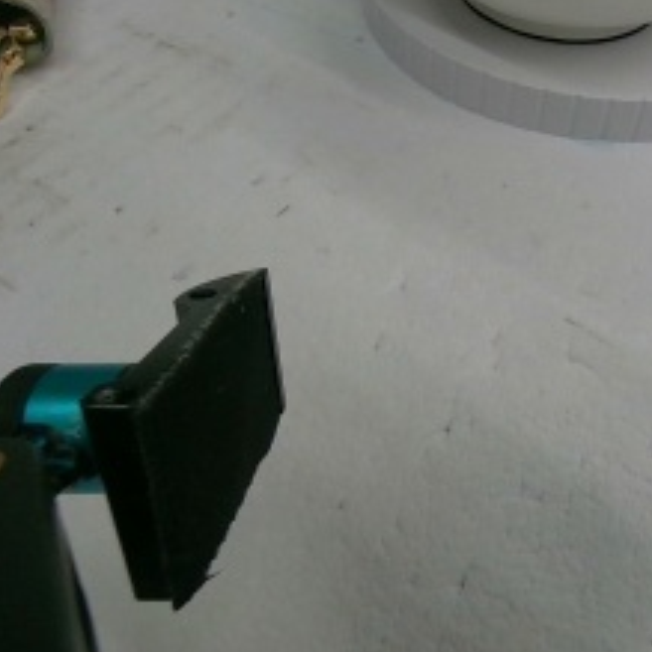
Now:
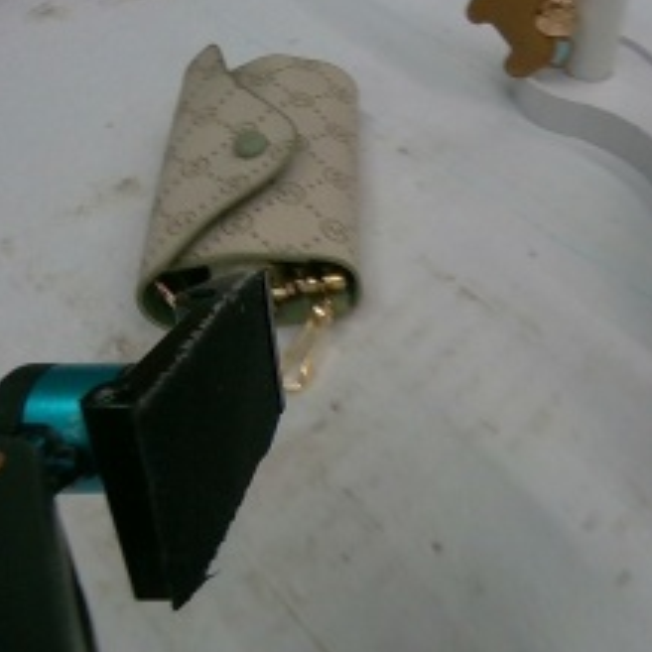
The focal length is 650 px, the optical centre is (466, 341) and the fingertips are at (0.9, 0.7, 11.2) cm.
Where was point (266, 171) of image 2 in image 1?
out of view
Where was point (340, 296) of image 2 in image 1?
[32, 45]
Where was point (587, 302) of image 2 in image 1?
[277, 42]
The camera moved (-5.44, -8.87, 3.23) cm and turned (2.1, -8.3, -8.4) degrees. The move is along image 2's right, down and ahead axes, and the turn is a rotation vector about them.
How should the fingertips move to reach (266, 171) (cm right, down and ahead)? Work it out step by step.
Same point in image 1: out of view, so can't triangulate
Depth by eye ~ 18.3 cm
Right of the camera = (x - centre x) * depth / focal length = (266 - 466) * 18.3 / 650 = -5.6 cm
Down from the camera = (y - centre y) * depth / focal length = (171 - 341) * 18.3 / 650 = -4.8 cm
From the fingertips = (right, down, depth) - fingertips = (-5.6, -4.8, 18.3) - (0.9, 0.7, 11.2) = (-6.5, -5.5, 7.1) cm
Would the fingertips close on that exact spot? no
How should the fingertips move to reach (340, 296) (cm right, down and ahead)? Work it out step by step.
Same point in image 1: (32, 45)
Lens distortion: small
With the camera's turn undone = (32, 45) rotated by (-2.1, 8.3, 8.4) degrees = (203, 46)
Disparity in y = 46 - 296 = -250 px
Pixels from centre = 46 - 341 = -295 px
Depth = (focal length * move down - pixels from centre * move ahead) / disparity = (650 * (-8.87) - (-295) * 3.23) / (-250) = (-5765.5 - (-952.85)) / (-250) = -4812.65 / (-250) = 19.3 cm
Right of the camera = (x - centre x) * depth / focal length = (340 - 466) * 19.3 / 650 = -3.7 cm
Down from the camera = (y - centre y) * depth / focal length = (296 - 341) * 19.3 / 650 = -1.3 cm
From the fingertips = (right, down, depth) - fingertips = (-3.7, -1.3, 19.3) - (0.9, 0.7, 11.2) = (-4.6, -2.0, 8.1) cm
Would the fingertips close on that exact spot? no
